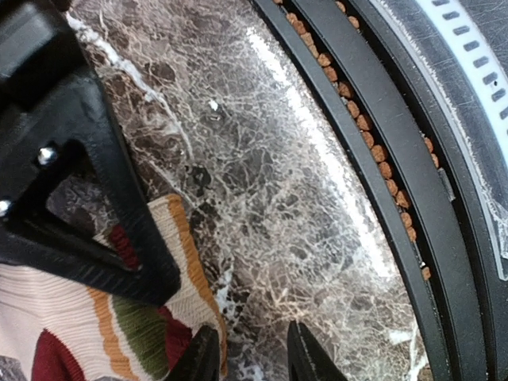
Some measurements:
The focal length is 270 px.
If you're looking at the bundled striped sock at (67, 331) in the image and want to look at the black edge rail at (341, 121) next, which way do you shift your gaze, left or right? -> right
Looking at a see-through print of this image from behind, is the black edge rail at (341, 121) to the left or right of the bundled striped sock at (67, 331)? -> left
